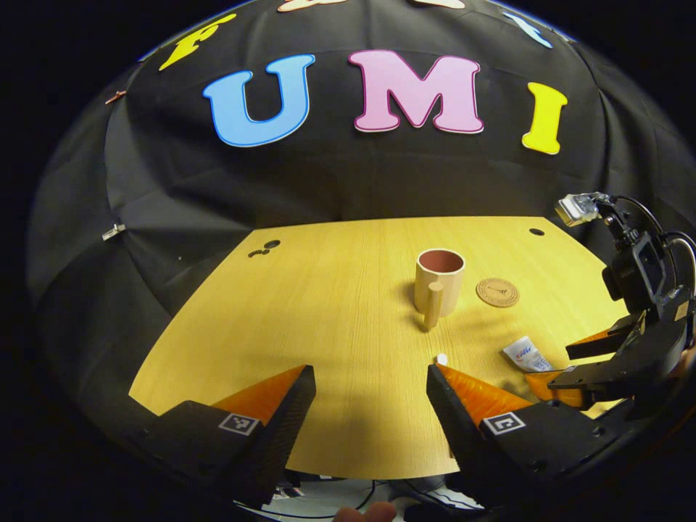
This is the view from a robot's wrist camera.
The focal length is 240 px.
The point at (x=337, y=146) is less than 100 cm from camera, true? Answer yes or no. Yes.
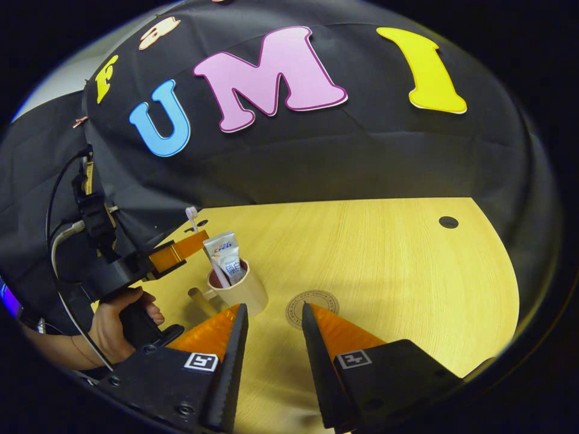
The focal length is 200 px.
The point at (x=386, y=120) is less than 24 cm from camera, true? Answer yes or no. No.
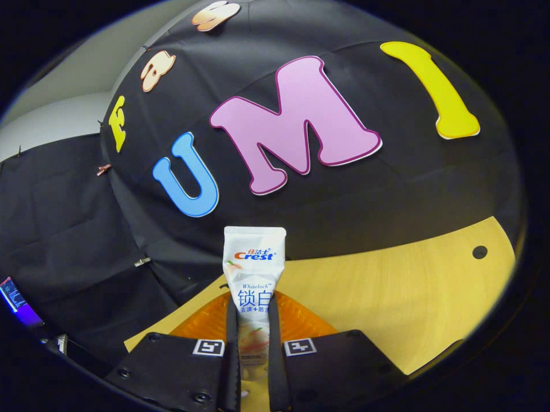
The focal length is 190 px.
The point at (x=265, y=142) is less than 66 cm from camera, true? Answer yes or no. Yes.
